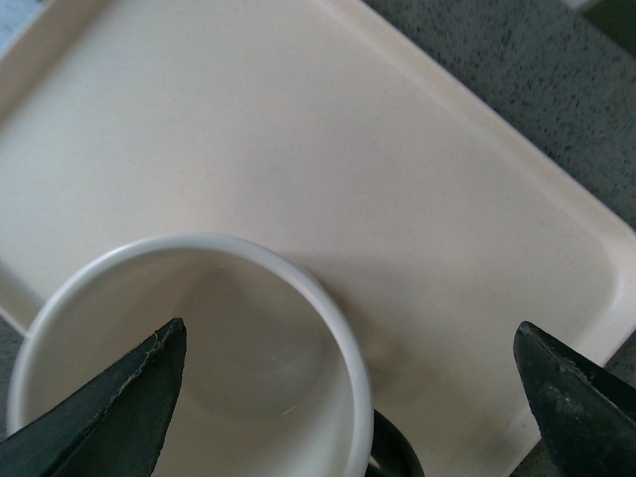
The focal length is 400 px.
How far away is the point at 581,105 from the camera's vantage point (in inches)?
7.47

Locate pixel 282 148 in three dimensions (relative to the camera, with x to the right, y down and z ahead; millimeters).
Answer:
(-17, -45, 190)

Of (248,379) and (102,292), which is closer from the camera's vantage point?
(102,292)

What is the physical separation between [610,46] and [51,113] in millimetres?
274

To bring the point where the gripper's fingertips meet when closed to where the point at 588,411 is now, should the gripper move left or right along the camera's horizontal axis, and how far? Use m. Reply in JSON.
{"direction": "right", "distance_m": 0.044}

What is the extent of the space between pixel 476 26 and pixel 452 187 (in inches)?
3.17

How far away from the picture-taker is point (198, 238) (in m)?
0.104

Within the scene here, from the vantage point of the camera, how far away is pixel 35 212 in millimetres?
189

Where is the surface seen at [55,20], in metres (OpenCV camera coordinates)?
(-0.125, -0.106, 0.186)

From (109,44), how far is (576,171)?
235 mm

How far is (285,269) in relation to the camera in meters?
0.102

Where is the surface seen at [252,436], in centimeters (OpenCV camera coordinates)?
(-2.9, 8.7, 17.6)

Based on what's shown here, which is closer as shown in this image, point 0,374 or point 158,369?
point 158,369

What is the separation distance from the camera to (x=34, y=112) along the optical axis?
0.625 feet

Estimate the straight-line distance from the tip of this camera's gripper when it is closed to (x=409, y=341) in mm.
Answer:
96

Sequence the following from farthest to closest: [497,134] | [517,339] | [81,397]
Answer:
[497,134] → [517,339] → [81,397]

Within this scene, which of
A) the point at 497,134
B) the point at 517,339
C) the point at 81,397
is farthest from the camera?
the point at 497,134

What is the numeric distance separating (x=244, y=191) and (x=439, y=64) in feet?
0.370

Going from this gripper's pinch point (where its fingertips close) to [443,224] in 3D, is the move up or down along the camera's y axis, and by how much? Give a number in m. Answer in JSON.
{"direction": "up", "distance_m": 0.032}

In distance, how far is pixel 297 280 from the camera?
0.101m

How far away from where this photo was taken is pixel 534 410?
92 millimetres

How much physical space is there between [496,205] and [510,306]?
0.049 meters

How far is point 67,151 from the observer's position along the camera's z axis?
0.190 m

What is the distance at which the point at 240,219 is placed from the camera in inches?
7.43

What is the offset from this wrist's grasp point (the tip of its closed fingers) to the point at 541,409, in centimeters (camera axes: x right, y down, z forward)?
(4.3, 1.5, -1.1)

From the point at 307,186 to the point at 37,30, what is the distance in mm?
146

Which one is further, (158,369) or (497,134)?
(497,134)
